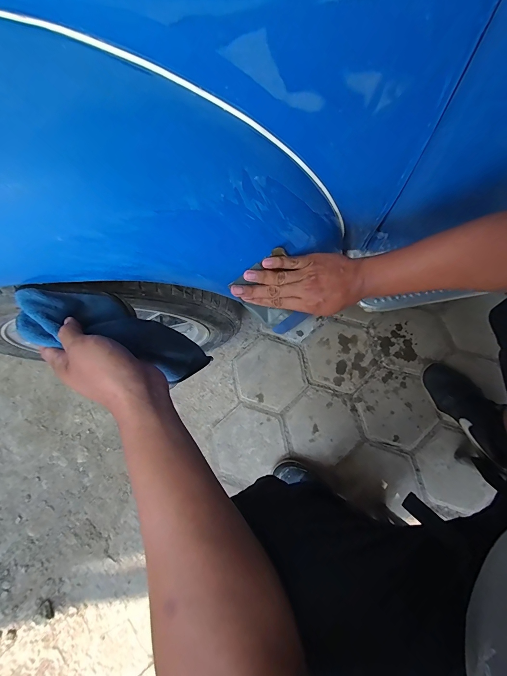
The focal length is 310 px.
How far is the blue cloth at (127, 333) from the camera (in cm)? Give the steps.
Opposite edges: (16, 302), (211, 360)
True size ≈ 29.9 cm
Apparent size = sqrt((211 - 16)^2 + (360 - 302)^2) = 203 px
Depth = focal length * true size / apparent size = 310 * 29.9 / 203 = 45.7 cm
